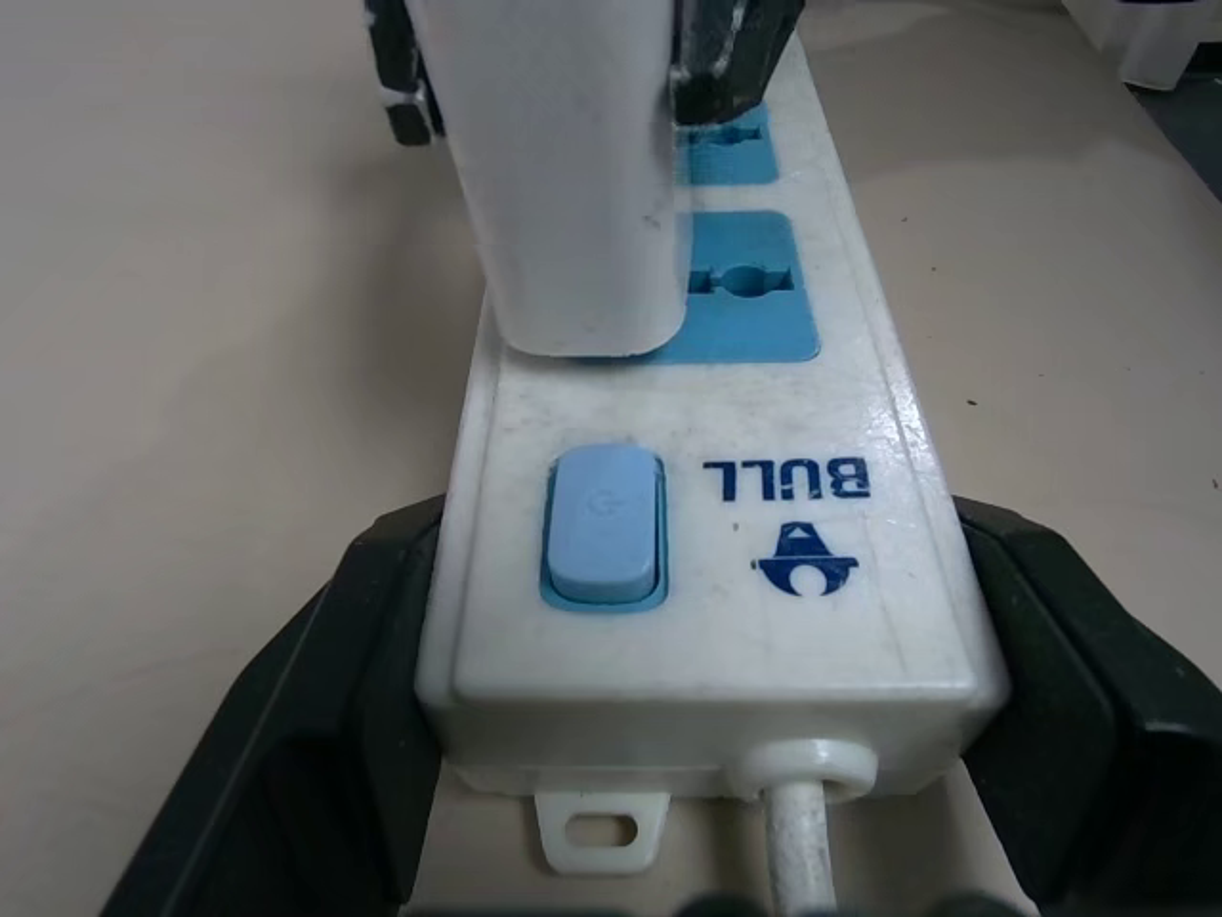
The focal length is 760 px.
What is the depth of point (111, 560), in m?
0.12
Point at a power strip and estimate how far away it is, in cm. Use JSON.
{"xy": [802, 440], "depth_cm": 8.7}
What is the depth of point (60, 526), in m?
0.12
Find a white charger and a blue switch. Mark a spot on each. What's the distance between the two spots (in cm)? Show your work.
White charger: at (564, 172), depth ≈ 7.0 cm
Blue switch: at (606, 526), depth ≈ 7.7 cm
Gap in the image plane ≈ 3.4 cm
Depth gap = 7.7 − 7.0 = 0.7 cm
Straight-line distance = √(gap in the image plane² + depth gap²) = √(3.4² + 0.7²) = 3.5 cm
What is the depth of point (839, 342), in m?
0.10
